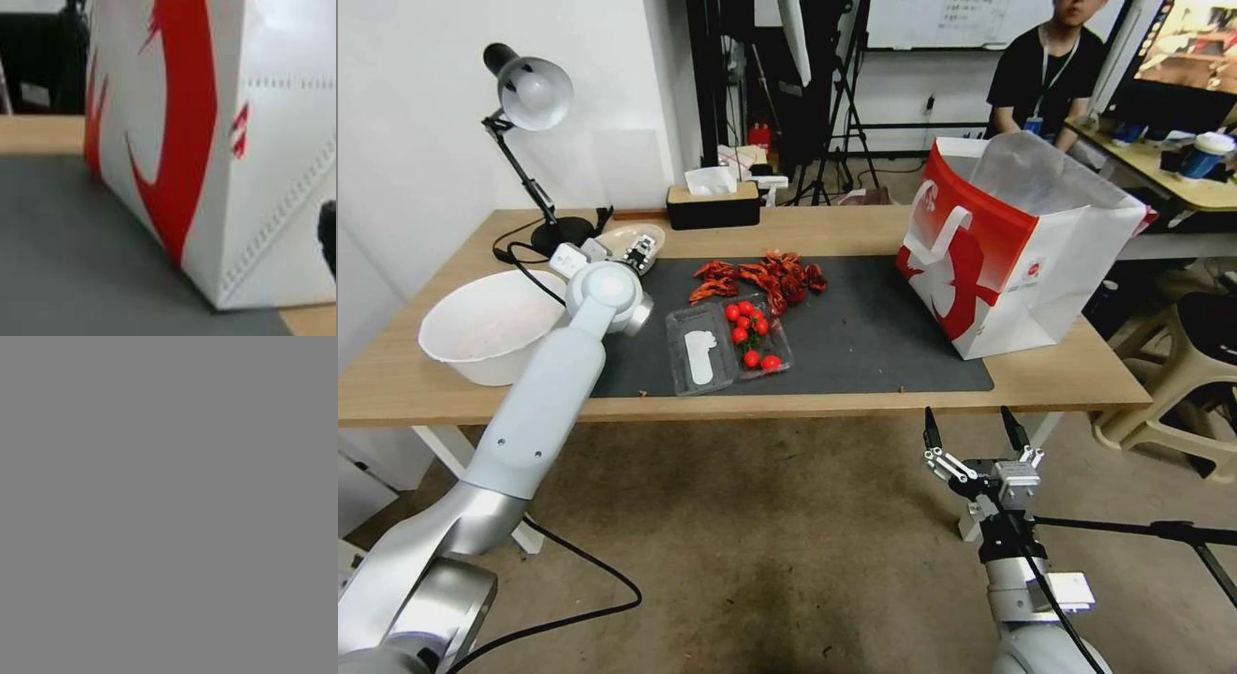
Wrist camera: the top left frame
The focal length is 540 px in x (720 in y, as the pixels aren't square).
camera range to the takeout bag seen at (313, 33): 11.9 in
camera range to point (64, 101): 95.5 in
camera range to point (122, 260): 14.1 in
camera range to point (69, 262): 13.6 in
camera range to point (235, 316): 12.0 in
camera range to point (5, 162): 21.5 in
